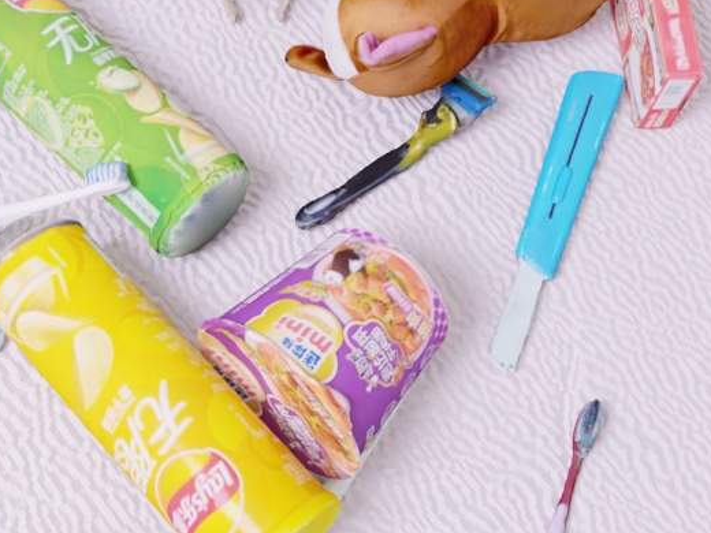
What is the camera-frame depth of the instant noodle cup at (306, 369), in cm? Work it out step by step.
Opposite edges: (260, 419), (422, 269)
Actual size across the line of sight: about 11.7 cm
Size in the image = sqrt((422 - 260)^2 + (419 - 269)^2) = 221 px
Focal length: about 1250 px
Depth = focal length * actual size / size in the image = 1250 * 11.7 / 221 = 66.2 cm
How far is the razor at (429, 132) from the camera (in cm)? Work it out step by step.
Opposite edges: (296, 224), (479, 86)
Actual size across the line of sight: about 13.8 cm
Size in the image = sqrt((479 - 296)^2 + (224 - 86)^2) = 229 px
Depth = focal length * actual size / size in the image = 1250 * 13.8 / 229 = 75.3 cm
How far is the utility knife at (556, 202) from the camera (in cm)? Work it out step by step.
Opposite edges: (602, 71), (495, 361)
Actual size across the line of sight: about 18.6 cm
Size in the image = sqrt((602 - 495)^2 + (361 - 71)^2) = 309 px
Depth = focal length * actual size / size in the image = 1250 * 18.6 / 309 = 75.2 cm
